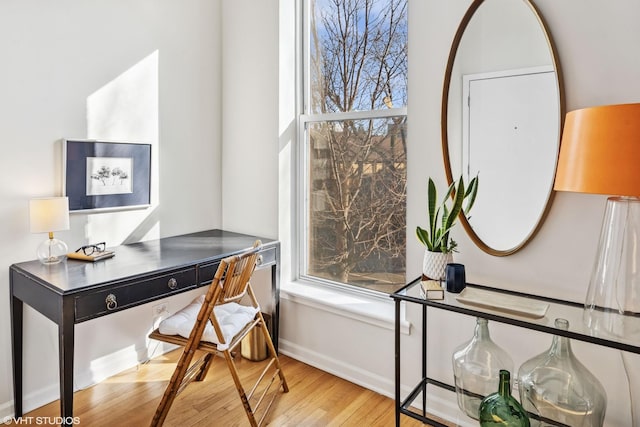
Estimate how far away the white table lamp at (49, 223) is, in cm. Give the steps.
Endpoints: (48, 197), (51, 264)
Physical size ≈ 31.8 cm
Apparent size = √((51 - 48)² + (264 - 197)²) = 67 px
Focal length ≈ 430 px
Depth = focal length × physical size / apparent size = 430 × 31.8 / 67 = 204.1 cm
